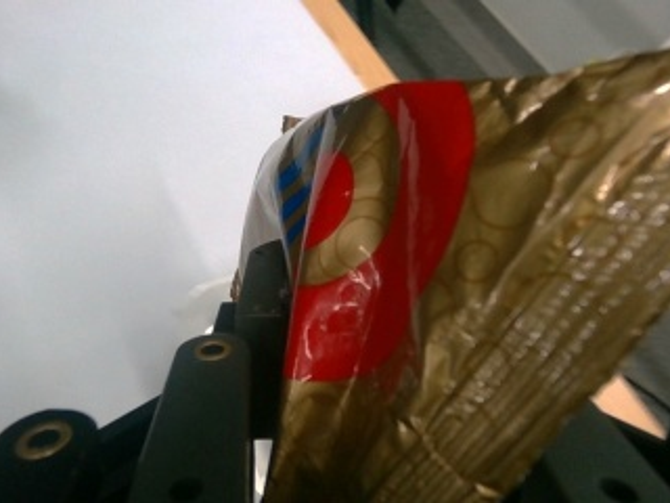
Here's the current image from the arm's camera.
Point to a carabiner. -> I can't see the carabiner here.
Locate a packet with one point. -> (x=501, y=292)
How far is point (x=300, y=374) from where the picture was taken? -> The depth is 70 millimeters.
